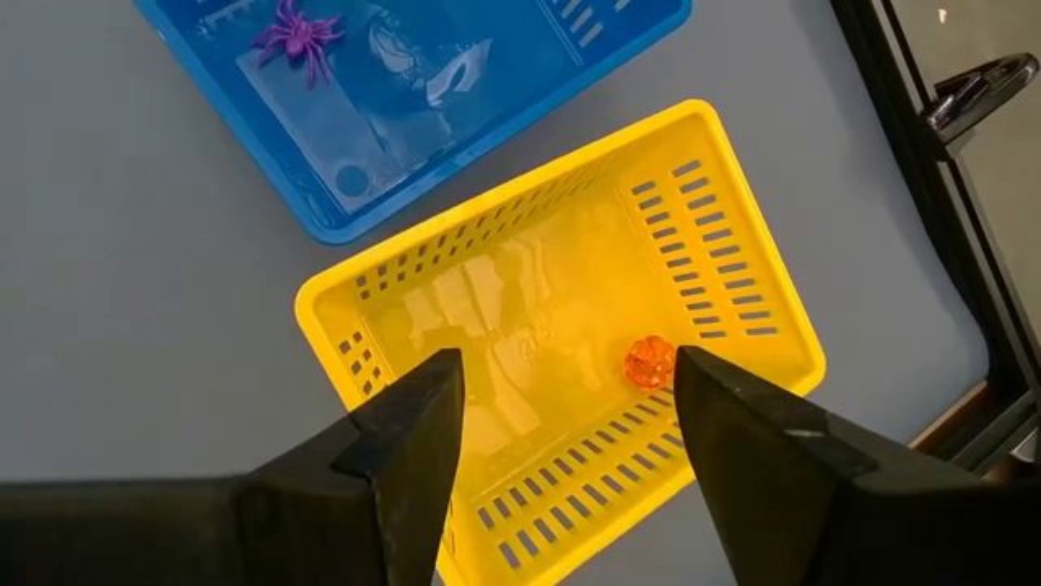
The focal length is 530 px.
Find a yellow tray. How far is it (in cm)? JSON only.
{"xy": [740, 267], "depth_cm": 20.2}
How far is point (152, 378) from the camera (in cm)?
17.9
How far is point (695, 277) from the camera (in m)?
0.22
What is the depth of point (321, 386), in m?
0.20
